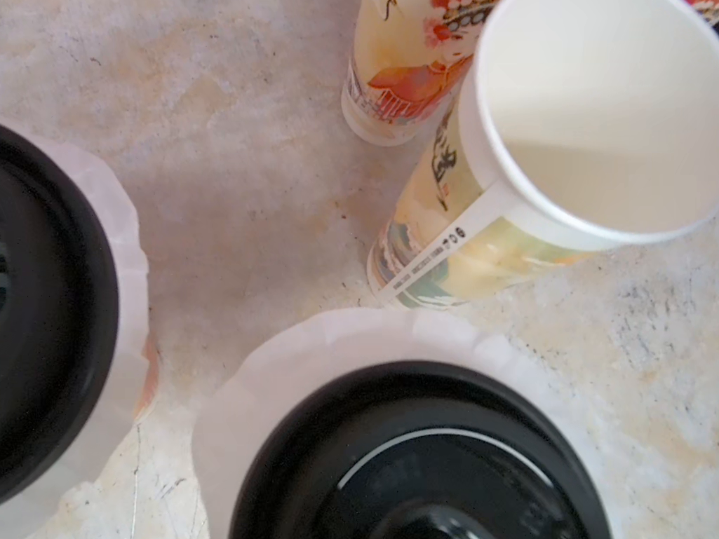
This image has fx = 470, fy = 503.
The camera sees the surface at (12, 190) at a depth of 9.0 cm.
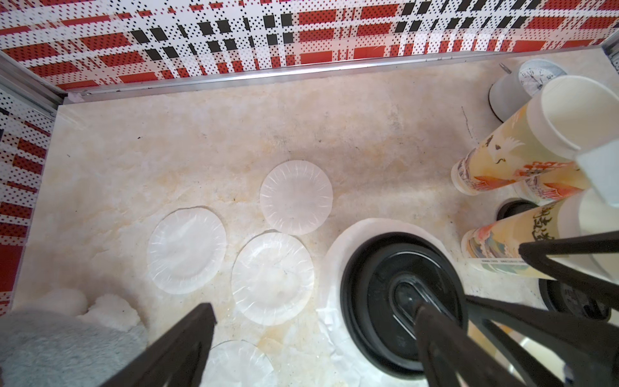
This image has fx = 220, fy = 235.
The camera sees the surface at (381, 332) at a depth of 13.9 cm.
